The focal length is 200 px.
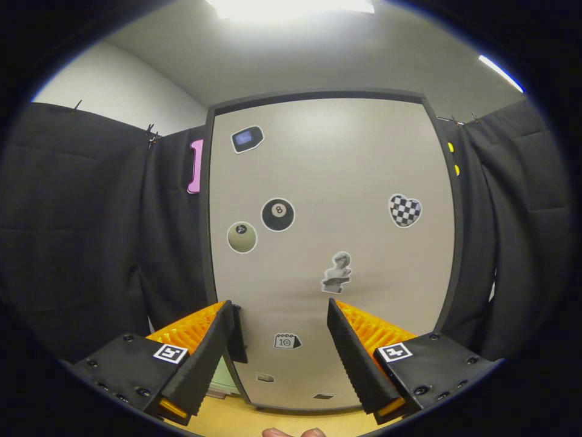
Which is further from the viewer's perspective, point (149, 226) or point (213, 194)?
point (149, 226)

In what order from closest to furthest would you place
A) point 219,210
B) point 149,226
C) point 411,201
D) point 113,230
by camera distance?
point 411,201, point 219,210, point 113,230, point 149,226

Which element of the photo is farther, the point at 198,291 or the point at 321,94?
the point at 198,291

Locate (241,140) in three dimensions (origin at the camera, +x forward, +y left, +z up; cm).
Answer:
(27.9, 7.6, 14.1)

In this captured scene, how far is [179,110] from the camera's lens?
1.75 m

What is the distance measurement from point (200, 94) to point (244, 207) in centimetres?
283.1

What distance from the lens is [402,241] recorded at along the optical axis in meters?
0.23

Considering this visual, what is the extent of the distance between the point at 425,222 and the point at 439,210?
3.3 centimetres

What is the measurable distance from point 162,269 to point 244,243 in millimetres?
906

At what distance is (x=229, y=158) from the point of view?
280 mm

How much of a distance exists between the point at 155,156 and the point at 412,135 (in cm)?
132.0

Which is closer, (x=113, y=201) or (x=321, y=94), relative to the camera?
(x=321, y=94)

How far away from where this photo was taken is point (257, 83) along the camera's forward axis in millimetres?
1864

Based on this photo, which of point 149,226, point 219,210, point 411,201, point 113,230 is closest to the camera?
point 411,201

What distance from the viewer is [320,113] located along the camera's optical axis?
0.848 ft

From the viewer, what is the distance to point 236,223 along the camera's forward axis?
0.892 feet

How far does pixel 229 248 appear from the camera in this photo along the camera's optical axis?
0.892ft

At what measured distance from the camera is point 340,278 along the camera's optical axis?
24.5cm

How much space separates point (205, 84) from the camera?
1746mm

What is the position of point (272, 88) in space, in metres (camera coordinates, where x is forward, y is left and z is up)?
(1.982, 0.205, 1.913)

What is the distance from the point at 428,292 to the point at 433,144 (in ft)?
0.84

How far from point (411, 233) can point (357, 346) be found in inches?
8.09

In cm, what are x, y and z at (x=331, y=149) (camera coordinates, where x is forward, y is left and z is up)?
(25.3, -5.8, 10.9)
